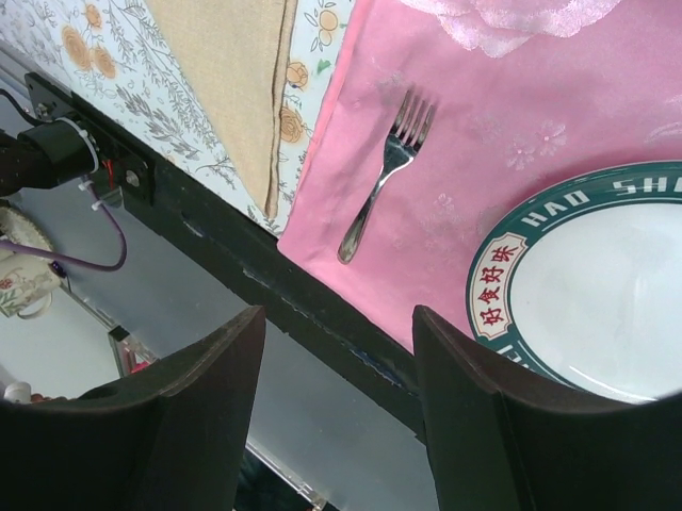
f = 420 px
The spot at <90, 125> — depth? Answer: ~45.5 centimetres
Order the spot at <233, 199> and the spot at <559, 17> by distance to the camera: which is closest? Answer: The spot at <559, 17>
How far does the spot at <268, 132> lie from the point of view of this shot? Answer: ~32.3 centimetres
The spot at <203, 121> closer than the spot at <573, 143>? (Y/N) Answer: N
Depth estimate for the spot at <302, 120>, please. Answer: ~30.4 centimetres
